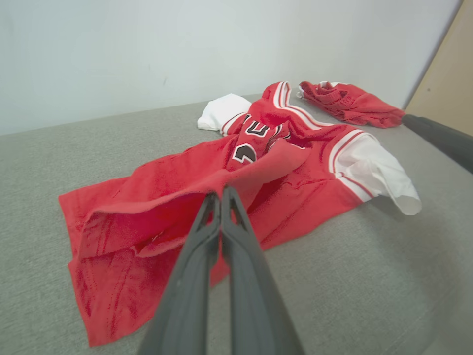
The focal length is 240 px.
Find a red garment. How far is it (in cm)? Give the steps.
Location: (340, 99)
Edge pixels: (303, 81), (395, 126)
Size in the image = √((395 − 303)² + (126 − 81)²) = 102 px
Actual size ≈ 20.1 cm
Distance = focal length × actual size / size in the image = 240 × 20.1 / 102 = 47.3 cm
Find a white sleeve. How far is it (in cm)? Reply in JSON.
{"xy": [224, 107], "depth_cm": 39.0}
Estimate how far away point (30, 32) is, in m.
0.41
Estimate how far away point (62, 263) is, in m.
0.20
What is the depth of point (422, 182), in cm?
33.7
